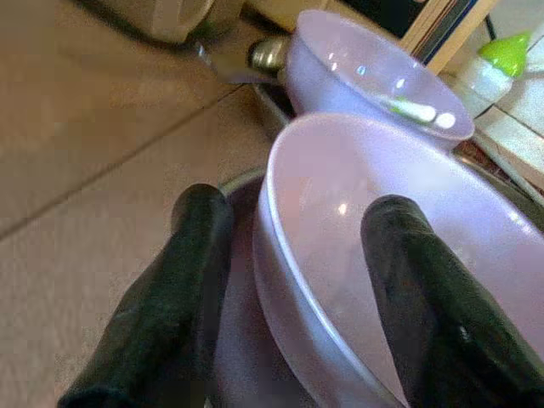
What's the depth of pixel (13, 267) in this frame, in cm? That's 12.2 cm.
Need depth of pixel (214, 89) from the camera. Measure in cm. The depth is 25.1 cm.
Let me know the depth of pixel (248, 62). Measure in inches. Somewhere near 9.7 in.
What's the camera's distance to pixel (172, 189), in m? 0.175 m from the camera.
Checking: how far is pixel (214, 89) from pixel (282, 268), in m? Around 0.199 m.
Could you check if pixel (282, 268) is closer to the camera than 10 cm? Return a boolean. True
